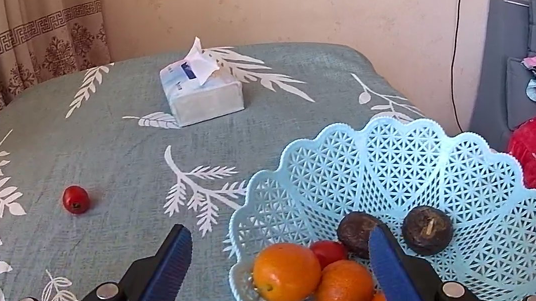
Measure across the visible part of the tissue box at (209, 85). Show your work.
True size ~ 9.1 cm
Opposite edges: (166, 98), (235, 78)
Size in pixels = sqrt((235 - 166)**2 + (98 - 78)**2) = 72 px
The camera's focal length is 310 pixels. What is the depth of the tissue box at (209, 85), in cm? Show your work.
Depth = focal length * true size / size in pixels = 310 * 9.1 / 72 = 39.2 cm
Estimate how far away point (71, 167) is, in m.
0.319
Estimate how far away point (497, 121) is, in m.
1.213
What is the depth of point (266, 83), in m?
0.471
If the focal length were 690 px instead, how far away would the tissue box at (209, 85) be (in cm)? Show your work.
Depth = focal length * true size / size in pixels = 690 * 9.1 / 72 = 87.2 cm
